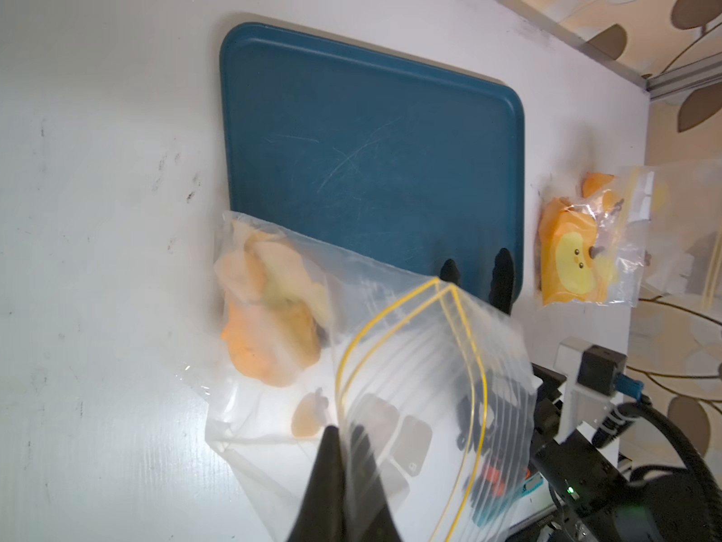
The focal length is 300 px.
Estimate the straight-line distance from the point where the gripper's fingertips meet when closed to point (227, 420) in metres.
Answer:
0.209

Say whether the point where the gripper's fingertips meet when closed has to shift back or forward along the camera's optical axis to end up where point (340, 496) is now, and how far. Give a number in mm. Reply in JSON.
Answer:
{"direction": "back", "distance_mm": 26}

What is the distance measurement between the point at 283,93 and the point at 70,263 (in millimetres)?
209

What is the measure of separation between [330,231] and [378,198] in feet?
0.211

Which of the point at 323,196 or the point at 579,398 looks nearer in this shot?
the point at 323,196

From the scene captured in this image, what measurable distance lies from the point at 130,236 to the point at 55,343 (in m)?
0.086

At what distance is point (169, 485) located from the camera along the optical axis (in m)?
0.247

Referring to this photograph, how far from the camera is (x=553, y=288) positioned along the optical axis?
0.454 m

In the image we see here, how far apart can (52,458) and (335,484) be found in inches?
10.69

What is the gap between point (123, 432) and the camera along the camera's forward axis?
22.8 centimetres

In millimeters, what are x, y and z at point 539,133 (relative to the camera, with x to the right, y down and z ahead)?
(257, -187, 451)

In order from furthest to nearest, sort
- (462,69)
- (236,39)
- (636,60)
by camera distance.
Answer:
(636,60) > (462,69) > (236,39)

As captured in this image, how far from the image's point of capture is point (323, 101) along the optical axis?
285 millimetres

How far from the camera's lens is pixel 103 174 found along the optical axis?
8.33 inches

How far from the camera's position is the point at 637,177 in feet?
1.368

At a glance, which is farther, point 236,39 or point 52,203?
point 236,39

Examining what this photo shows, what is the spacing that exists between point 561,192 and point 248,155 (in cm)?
47.0

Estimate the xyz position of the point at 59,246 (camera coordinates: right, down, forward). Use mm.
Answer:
(-214, -16, 202)

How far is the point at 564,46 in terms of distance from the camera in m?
0.467

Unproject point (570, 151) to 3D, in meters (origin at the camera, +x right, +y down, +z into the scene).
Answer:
(0.328, -0.177, 0.492)

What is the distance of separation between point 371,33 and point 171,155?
0.227 metres

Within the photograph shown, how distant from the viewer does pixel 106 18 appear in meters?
0.207

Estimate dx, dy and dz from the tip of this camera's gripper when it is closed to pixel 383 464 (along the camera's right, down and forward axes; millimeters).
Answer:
(23, 105, 167)

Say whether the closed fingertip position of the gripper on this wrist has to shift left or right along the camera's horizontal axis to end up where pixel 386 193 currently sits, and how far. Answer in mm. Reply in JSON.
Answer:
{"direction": "right", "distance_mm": 31}

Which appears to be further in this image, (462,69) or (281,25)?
(462,69)

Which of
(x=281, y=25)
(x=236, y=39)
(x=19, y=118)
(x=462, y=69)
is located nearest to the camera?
(x=19, y=118)

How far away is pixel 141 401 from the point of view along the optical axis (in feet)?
0.763
